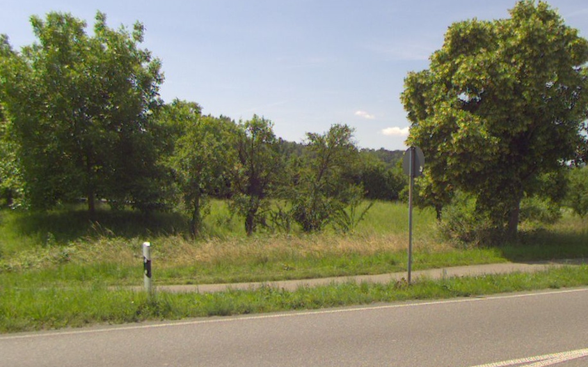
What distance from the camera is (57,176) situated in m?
26.0

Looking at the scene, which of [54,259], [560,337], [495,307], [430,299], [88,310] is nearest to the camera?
[560,337]

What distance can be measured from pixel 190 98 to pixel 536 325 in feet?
142

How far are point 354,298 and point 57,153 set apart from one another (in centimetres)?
2094

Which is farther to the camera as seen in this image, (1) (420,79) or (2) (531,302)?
(1) (420,79)

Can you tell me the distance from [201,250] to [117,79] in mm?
12655

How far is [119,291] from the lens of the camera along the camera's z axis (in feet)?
29.8

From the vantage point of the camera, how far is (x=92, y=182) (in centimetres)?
2675

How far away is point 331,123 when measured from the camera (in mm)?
28305

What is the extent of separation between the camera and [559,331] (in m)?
7.69

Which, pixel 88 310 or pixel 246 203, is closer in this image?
pixel 88 310

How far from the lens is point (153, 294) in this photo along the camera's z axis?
30.2 feet

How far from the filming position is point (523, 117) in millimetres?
21525

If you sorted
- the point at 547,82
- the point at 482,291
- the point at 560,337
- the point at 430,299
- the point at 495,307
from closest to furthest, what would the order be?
the point at 560,337
the point at 495,307
the point at 430,299
the point at 482,291
the point at 547,82

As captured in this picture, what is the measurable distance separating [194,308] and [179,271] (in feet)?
19.7

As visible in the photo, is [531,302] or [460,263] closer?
[531,302]

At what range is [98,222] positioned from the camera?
26.2 m

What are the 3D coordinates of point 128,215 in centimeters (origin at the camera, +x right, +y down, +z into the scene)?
(-728, 137, 2770)

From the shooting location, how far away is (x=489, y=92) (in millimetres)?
21979

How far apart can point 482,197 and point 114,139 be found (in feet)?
50.0

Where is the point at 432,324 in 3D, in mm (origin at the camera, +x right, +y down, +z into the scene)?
(1753, 1723, 7942)

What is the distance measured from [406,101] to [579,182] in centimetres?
2755

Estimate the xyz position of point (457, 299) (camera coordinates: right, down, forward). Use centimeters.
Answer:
(268, 184, 1031)
